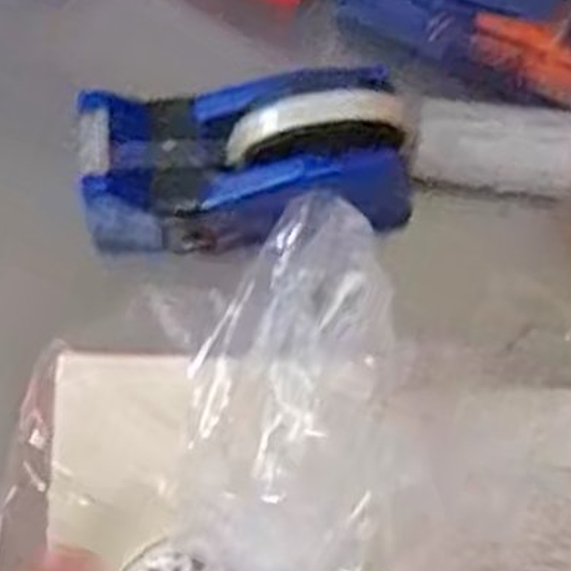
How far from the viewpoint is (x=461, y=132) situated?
0.573 meters

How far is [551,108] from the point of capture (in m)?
0.590

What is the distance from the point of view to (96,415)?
0.407 meters

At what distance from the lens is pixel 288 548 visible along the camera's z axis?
366 millimetres

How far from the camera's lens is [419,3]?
0.596m

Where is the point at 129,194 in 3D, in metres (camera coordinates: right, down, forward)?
(-0.072, -0.042, 0.543)

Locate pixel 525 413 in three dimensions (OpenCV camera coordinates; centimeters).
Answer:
(8.8, 4.7, 44.4)

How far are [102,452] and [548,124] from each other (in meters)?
0.293

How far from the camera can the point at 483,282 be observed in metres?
0.591

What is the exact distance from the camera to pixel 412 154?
57.6 cm

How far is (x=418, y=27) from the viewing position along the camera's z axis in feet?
1.977

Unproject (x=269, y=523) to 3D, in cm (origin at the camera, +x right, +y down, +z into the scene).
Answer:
(-0.5, 7.1, 36.5)

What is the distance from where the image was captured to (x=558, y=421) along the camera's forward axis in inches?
17.54
